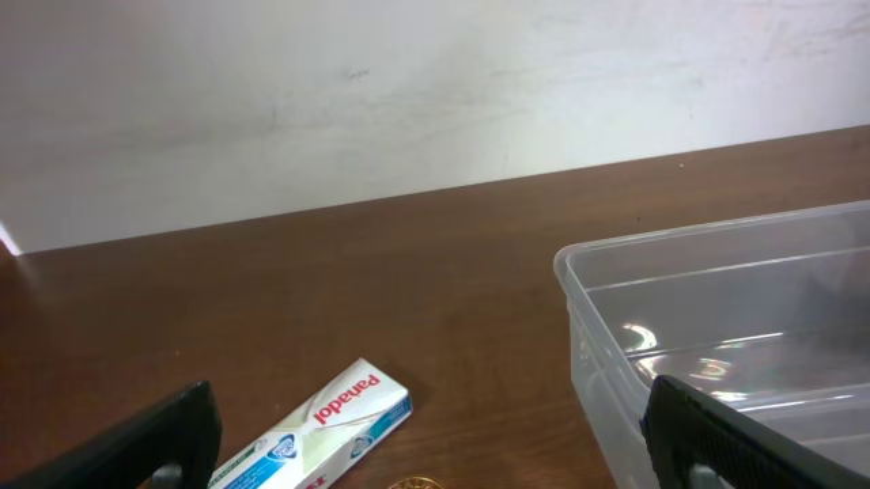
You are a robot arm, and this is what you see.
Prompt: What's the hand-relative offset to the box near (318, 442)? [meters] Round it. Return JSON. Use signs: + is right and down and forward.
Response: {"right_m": -0.07, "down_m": 0.14, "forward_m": 0.11}

